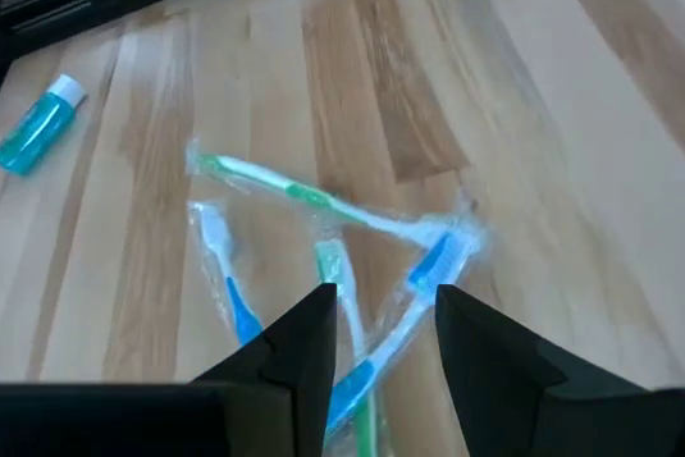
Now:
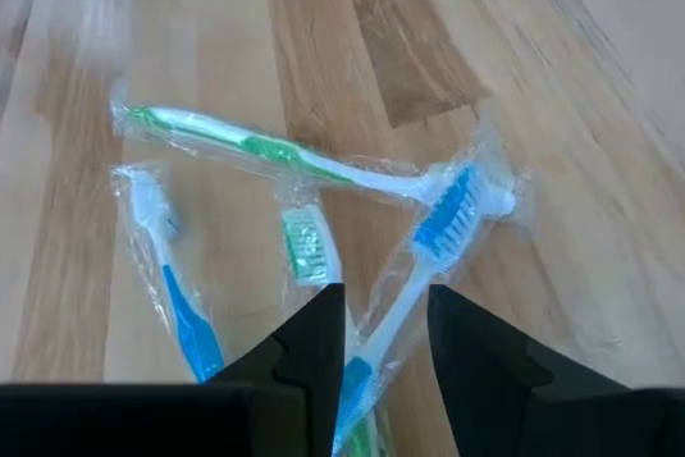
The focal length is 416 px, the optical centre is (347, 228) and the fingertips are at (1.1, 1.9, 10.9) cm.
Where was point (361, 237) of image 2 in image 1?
[372, 265]
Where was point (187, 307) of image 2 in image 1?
[243, 308]
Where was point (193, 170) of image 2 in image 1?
[246, 205]
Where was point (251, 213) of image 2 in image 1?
[291, 241]
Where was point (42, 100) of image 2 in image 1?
[126, 141]
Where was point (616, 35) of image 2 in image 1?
[566, 128]
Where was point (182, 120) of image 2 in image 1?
[239, 167]
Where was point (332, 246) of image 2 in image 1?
[350, 270]
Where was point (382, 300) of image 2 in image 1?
[386, 318]
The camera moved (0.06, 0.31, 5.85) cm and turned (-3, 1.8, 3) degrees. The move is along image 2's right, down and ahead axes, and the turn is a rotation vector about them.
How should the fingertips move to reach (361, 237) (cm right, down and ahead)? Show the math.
In image 1: (372, 265)
Lens distortion: small
Without the rotation = (372, 265) rotated by (3, -1.8, -3) degrees = (360, 242)
Disparity in y = 242 − 237 = 5 px, too small to triangulate
Estimated depth ≈ 15.1 cm
Right of the camera = (x − centre x) × depth / focal length = (361 − 347) × 15.1 / 416 = 0.5 cm
Down from the camera = (y − centre y) × depth / focal length = (237 − 228) × 15.1 / 416 = 0.3 cm
From the fingertips = (right, down, depth) − fingertips = (0.5, 0.3, 15.1) − (1.1, 1.9, 10.9) = (-0.6, -1.6, 4.2) cm
Would closing now pinch that exact spot? no
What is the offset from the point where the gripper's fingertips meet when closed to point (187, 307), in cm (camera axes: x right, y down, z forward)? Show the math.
In image 1: (243, 308)
Lens distortion: small
Without the rotation = (243, 308) rotated by (3, -1.8, -3) degrees = (234, 292)
Disparity in x = 234 − 187 = 47 px
Pixels from centre = 234 − 347 = -113 px
Depth = (focal length × move right − pixels from centre × move ahead) / disparity = (416 × 0.06 − (-113) × 5.85) / 47 = (24.96 − (-661.05)) / 47 = 686.01 / 47 = 14.6 cm
Right of the camera = (x − centre x) × depth / focal length = (187 − 347) × 14.6 / 416 = -5.6 cm
Down from the camera = (y − centre y) × depth / focal length = (307 − 228) × 14.6 / 416 = 2.8 cm
From the fingertips = (right, down, depth) − fingertips = (-5.6, 2.8, 14.6) − (1.1, 1.9, 10.9) = (-6.7, 0.9, 3.7) cm
Would closing now pinch that exact spot? no
